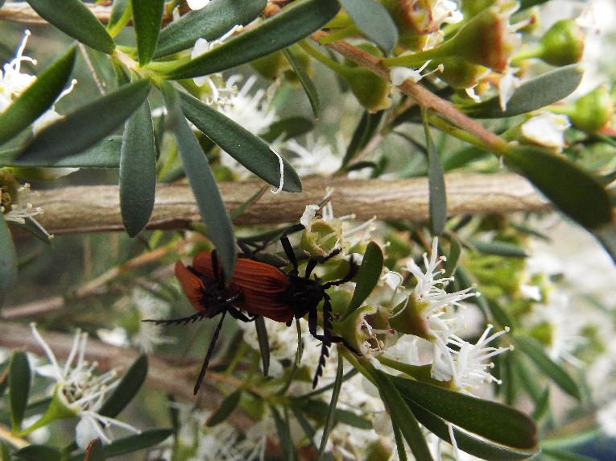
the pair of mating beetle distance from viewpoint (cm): 9.0
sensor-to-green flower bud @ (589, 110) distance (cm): 9.7
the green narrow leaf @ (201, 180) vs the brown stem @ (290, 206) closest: green narrow leaf
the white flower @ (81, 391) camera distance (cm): 10.3
